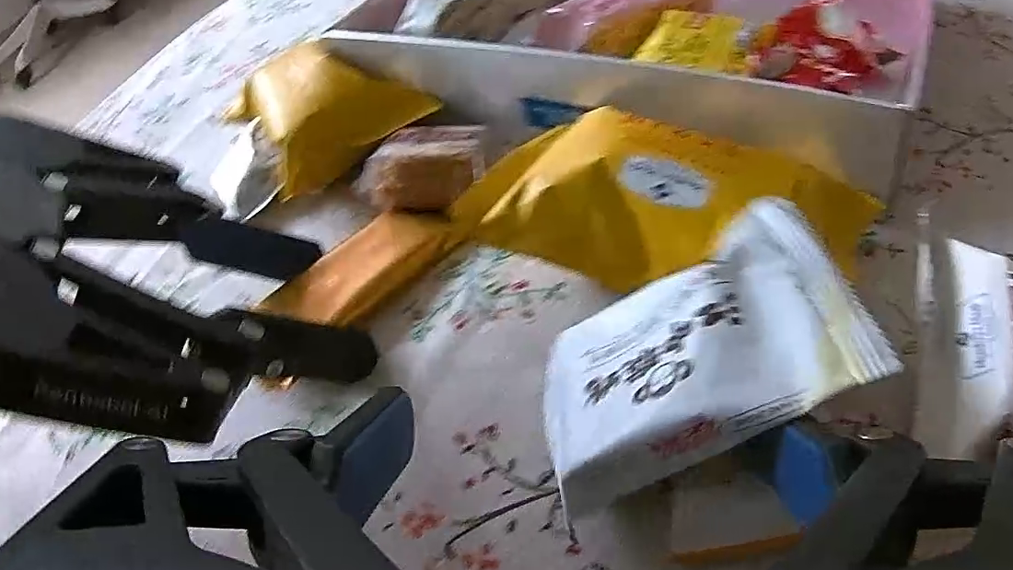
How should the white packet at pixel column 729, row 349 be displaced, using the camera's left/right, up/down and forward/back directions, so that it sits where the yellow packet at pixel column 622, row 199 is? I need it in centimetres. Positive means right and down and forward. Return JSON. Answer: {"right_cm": -2.0, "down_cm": -3.3, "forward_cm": 4.5}
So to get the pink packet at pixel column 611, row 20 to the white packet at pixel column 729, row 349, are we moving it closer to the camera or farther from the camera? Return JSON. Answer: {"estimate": "closer"}
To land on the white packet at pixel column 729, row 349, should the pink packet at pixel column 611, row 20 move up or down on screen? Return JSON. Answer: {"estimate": "down"}
